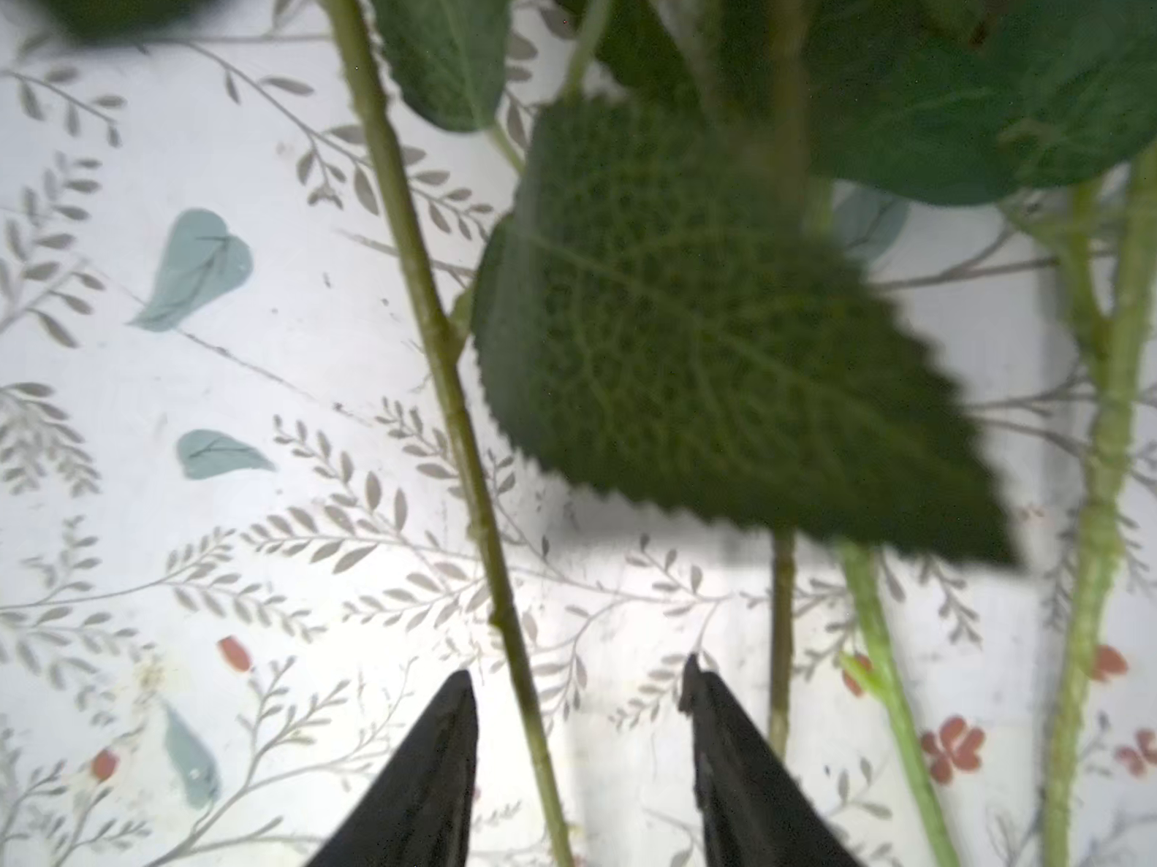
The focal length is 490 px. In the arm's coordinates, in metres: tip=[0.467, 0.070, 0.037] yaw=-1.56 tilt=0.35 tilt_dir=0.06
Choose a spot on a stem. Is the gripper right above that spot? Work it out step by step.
Stem: at (457, 415)
Spot straight below the gripper: (594, 634)
Offset right in the picture ≈ -0.031 m
Offset up in the picture ≈ 0.049 m
Picture right, in the arm's axes = (cos(yaw), sin(yaw)) = (cos(-1.56), sin(-1.56)) = (0.011, -1.000)
Picture up, in the arm's axes = (-sin(yaw), cos(yaw)) = (1.000, 0.011)
Move = offset right × picture right + offset up × picture up = -0.031 × (0.011, -1.000) + 0.049 × (1.000, 0.011) = (0.049, 0.032) m
New position = tip + move = (0.467, 0.070) + (0.049, 0.032) = (0.516, 0.102) m
Distance to move = √(0.049² + 0.032²) = 0.059 m
Lined up (within 0.02 m)? 0.059 ≥ 0.02, so no
